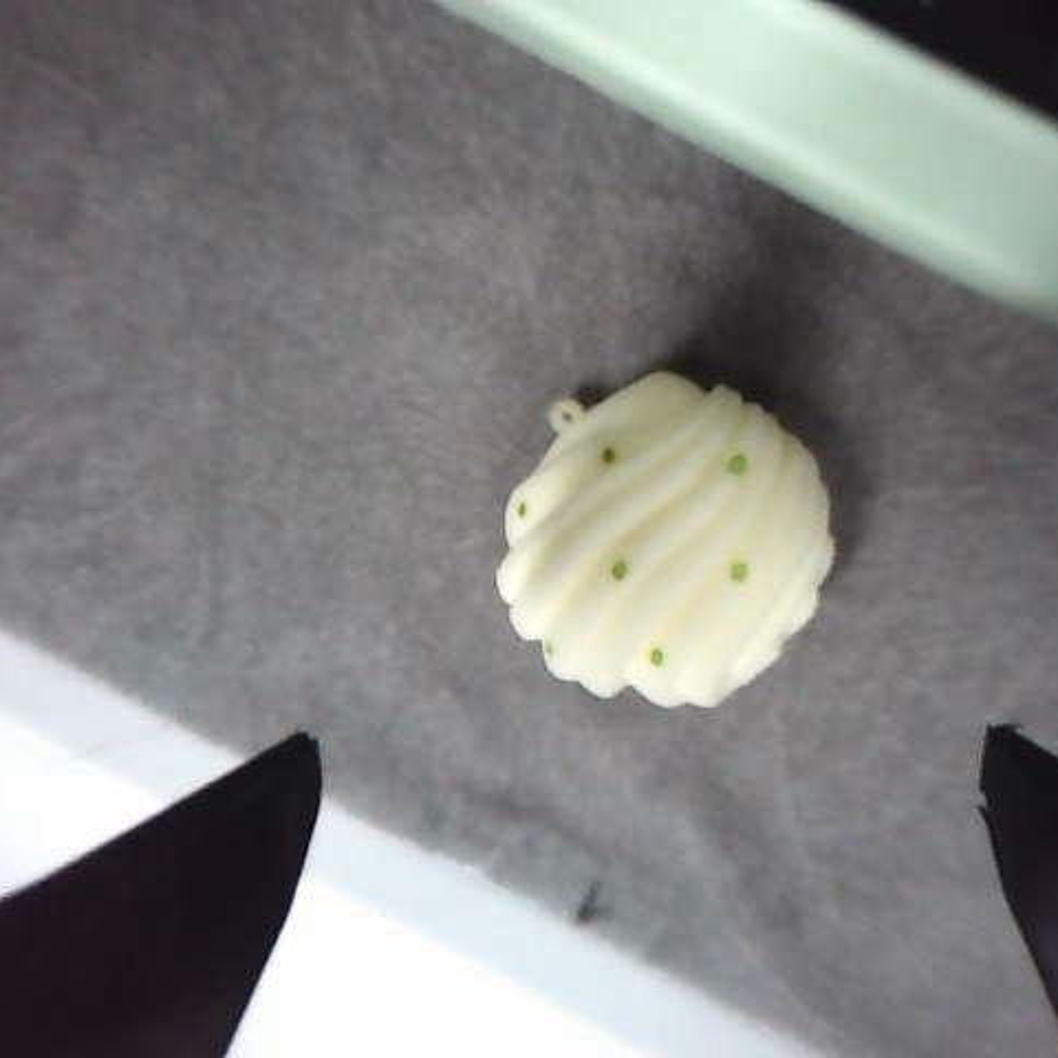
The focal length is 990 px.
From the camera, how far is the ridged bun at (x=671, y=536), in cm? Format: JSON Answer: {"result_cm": 15.5}
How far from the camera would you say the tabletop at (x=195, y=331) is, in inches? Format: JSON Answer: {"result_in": 7.3}
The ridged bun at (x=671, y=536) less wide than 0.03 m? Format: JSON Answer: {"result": false}
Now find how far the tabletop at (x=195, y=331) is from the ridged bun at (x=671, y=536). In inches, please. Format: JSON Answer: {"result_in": 3.9}
